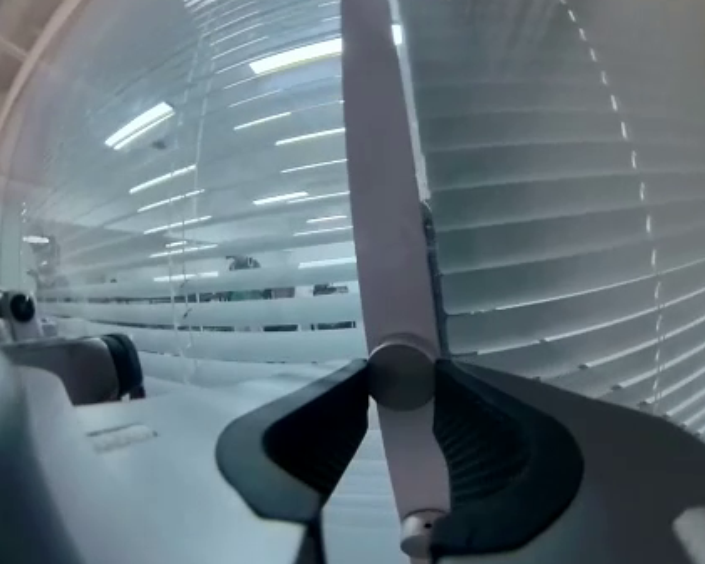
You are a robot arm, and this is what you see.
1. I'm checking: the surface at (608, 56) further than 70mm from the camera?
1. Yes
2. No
1.
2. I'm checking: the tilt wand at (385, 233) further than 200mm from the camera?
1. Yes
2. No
2.
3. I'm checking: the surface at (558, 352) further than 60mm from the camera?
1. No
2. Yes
2.
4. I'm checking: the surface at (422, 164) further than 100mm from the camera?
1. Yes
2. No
1.
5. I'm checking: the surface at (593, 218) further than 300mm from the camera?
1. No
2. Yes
1.
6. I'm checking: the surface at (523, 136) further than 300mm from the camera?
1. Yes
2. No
2.
